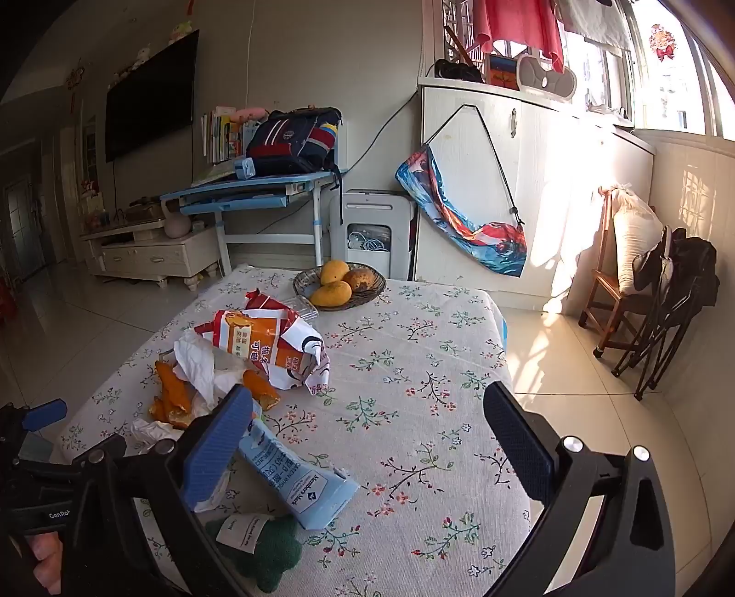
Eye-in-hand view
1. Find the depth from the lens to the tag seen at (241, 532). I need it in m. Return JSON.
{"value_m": 0.126}
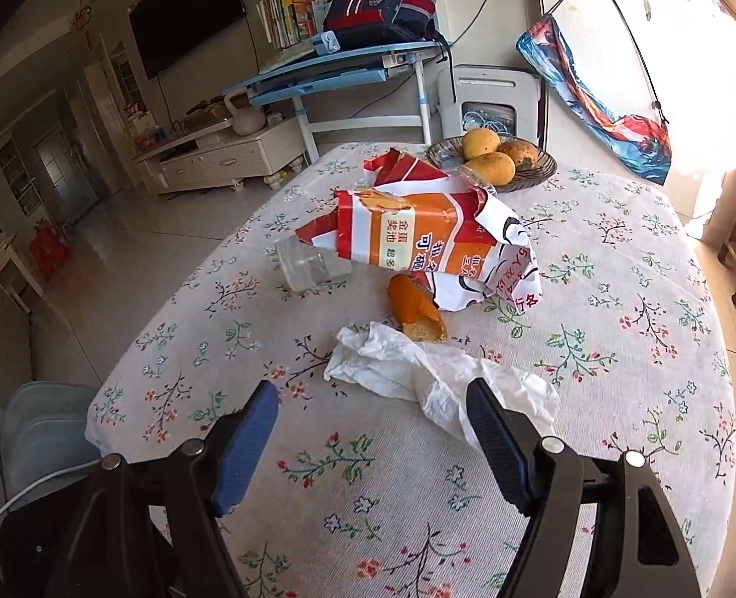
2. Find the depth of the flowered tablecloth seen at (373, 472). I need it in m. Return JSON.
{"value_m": 0.138}
